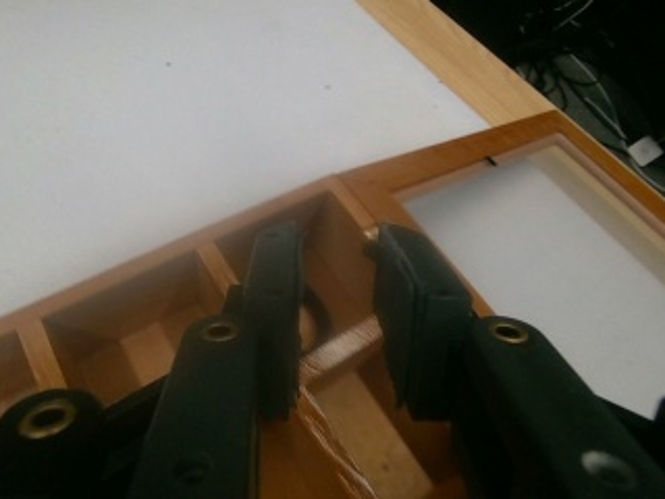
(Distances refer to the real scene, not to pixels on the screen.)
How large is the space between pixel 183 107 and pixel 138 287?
0.488ft

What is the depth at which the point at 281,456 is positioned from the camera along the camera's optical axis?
0.582ft

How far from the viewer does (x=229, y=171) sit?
0.824 ft

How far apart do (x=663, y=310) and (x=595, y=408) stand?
0.255m

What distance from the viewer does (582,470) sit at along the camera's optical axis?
1.93 inches

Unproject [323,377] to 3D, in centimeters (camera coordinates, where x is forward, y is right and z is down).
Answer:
(15.4, -0.4, 4.4)

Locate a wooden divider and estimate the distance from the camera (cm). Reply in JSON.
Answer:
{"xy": [341, 348], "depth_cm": 15.7}

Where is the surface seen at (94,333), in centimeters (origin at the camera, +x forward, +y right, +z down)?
(16.9, -9.2, 3.3)

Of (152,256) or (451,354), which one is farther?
(152,256)

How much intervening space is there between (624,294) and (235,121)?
0.805 feet

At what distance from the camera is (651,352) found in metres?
0.247

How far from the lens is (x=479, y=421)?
0.070 meters

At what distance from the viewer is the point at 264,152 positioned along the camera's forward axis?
263 millimetres

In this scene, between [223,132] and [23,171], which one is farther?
[223,132]

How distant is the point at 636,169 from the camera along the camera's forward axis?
1.441 meters

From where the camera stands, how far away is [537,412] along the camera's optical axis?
57 millimetres

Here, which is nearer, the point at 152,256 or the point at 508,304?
the point at 152,256

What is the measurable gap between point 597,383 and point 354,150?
18.0 centimetres
